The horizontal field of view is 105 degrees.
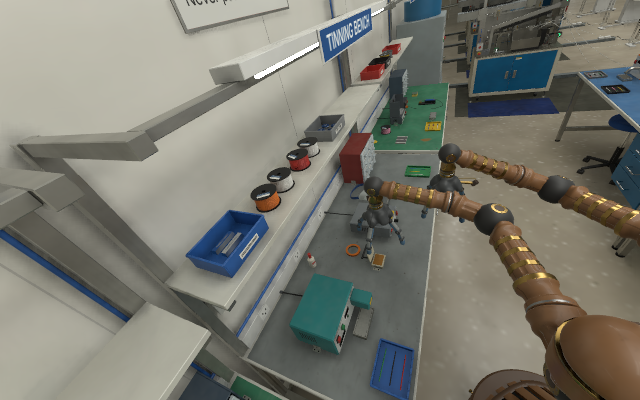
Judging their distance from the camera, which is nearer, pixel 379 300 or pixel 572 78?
pixel 379 300

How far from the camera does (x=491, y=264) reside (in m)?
2.017

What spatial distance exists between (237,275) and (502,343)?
1.821 meters

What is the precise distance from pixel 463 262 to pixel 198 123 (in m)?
2.199

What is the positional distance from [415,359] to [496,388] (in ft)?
2.175

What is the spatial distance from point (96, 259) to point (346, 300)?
33.26 inches

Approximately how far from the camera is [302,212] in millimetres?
1582

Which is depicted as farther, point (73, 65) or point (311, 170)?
point (311, 170)

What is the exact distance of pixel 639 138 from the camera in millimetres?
1738

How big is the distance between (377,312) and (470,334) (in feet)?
3.341

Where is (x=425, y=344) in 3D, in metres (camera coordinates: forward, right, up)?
(1.678, 0.721, -0.988)

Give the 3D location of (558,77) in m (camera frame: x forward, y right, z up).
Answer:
(4.450, 4.325, 2.221)

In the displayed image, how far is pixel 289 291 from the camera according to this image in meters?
1.303

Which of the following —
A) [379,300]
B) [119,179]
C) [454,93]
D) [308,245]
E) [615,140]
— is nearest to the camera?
[119,179]

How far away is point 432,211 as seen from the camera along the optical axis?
1.526 meters

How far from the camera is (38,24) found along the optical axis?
0.508 m

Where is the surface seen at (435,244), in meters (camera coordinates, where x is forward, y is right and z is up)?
(2.282, 1.074, -0.414)

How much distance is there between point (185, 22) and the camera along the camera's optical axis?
0.776 metres

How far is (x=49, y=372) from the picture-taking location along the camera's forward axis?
572 millimetres

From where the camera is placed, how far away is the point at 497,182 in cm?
273.5

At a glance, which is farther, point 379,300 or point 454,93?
point 454,93

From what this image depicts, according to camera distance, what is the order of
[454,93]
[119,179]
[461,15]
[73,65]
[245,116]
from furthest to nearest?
[454,93] > [461,15] > [245,116] > [119,179] > [73,65]

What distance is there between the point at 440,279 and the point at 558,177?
4.332 ft
